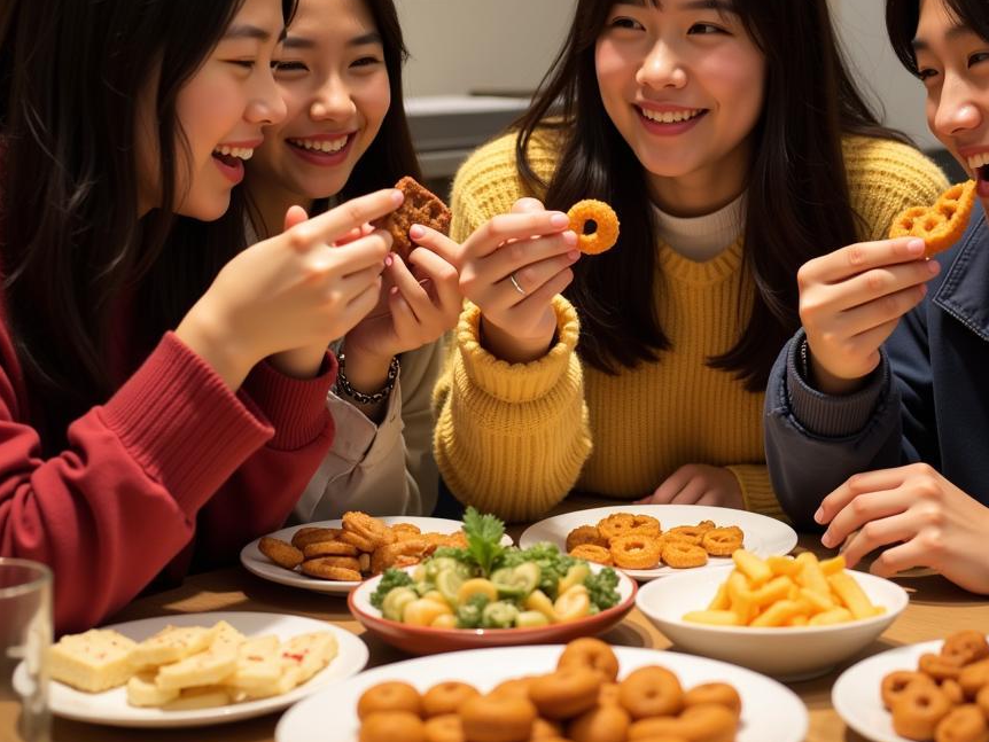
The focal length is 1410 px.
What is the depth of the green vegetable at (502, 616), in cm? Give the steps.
Edges: (482, 613), (519, 613)
Real size ≈ 3.3 cm
Size in pixels = 519 - 482 = 37 px
Depth = focal length × real size / size in pixels = 1410 × 3.3 / 37 = 125.8 cm
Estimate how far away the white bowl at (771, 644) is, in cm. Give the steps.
Edges: (635, 600), (902, 614)
Real size ≈ 23.2 cm
Size in pixels = √((902 - 635)² + (614 - 600)²) = 267 px
Depth = focal length × real size / size in pixels = 1410 × 23.2 / 267 = 122.5 cm
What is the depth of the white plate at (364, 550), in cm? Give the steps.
Edges: (257, 576), (460, 525)
Real size ≈ 23.1 cm
Size in pixels = √((460 - 257)² + (576 - 525)²) = 209 px
Depth = focal length × real size / size in pixels = 1410 × 23.1 / 209 = 155.8 cm
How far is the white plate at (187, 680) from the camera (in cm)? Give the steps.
Edges: (49, 682), (368, 657)
Real size ≈ 26.6 cm
Size in pixels = √((368 - 49)² + (682 - 657)²) = 320 px
Depth = focal length × real size / size in pixels = 1410 × 26.6 / 320 = 117.2 cm
